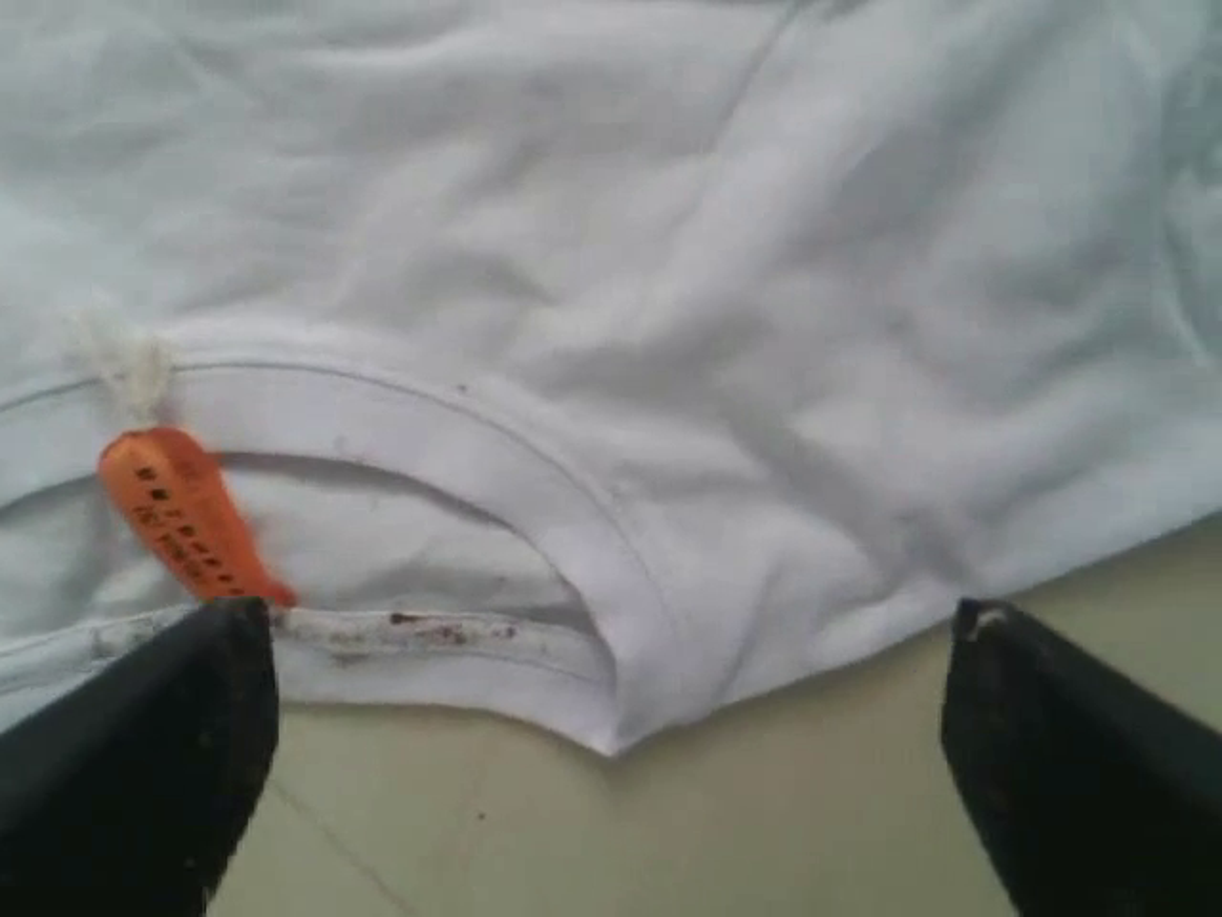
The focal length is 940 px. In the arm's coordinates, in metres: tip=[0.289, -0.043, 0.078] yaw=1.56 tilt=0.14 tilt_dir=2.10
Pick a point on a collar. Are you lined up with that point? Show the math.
Collar: pixel (480, 461)
Where the gripper would land: (563, 436)
Error right in the image ≈ -0.019 m
Error up in the image ≈ -0.004 m
Image right, in the arm's axes = (cos(yaw), sin(yaw)) = (cos(1.56), sin(1.56)) = (0.011, 1.000)
Image up, in the arm's axes = (-sin(yaw), cos(yaw)) = (-1.000, 0.011)
Move = error right × image right + error up × image up = -0.019 × (0.011, 1.000) + (-0.004) × (-1.000, 0.011) = (0.004, -0.019) m
New position = tip + move = (0.289, -0.043) + (0.004, -0.019) = (0.293, -0.062) m
Distance to move = √(0.004² + (-0.019)²) = 0.019 m
Lined up (within 0.02 m)? 0.019 < 0.02, so yes
